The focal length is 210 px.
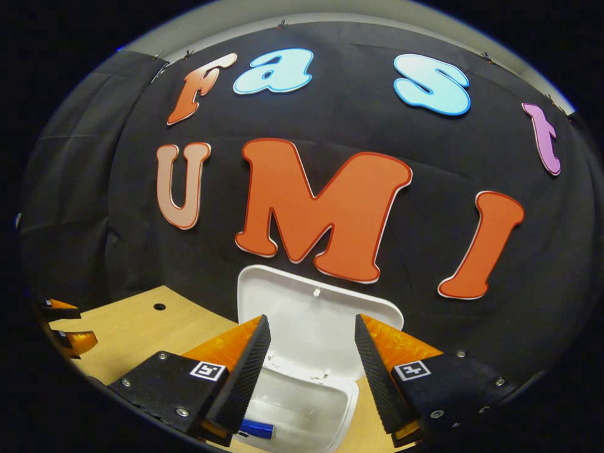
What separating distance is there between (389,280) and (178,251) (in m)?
0.632

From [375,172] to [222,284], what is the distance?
1.721 feet

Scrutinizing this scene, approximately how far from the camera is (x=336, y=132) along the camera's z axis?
340 millimetres

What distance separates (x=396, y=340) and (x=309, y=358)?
171 millimetres

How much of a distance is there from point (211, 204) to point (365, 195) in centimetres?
37.3

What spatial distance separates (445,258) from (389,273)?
0.125 meters

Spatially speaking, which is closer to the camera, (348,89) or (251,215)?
(348,89)

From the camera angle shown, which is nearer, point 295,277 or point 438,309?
point 295,277

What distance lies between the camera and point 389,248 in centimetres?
36.0

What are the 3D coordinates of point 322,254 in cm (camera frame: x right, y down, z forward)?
(4.1, 6.4, 39.8)

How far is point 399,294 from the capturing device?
0.376 meters

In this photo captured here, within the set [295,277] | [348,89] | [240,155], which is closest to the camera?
[295,277]

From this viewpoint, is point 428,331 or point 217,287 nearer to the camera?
point 428,331

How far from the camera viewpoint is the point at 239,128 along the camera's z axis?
405 millimetres

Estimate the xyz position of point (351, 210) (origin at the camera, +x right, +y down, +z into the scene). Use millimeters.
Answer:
(90, -33, 358)

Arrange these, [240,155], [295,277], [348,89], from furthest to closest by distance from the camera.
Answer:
[240,155], [348,89], [295,277]

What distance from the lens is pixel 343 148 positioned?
1.124 feet

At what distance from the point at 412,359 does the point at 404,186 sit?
32.2cm

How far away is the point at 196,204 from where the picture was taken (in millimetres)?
494

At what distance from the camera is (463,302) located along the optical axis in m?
0.324

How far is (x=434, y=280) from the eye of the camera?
0.343 m

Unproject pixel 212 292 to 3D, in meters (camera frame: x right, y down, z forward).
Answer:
(-0.291, 0.241, 0.574)

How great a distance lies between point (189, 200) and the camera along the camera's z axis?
1.637ft
